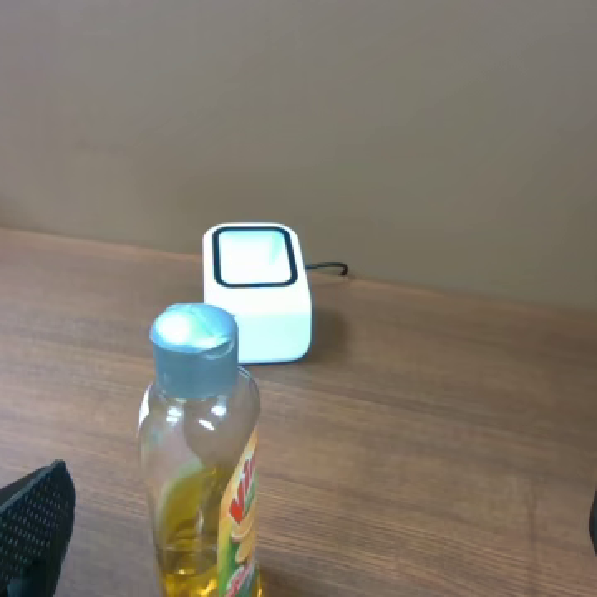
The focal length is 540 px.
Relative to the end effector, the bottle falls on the left.
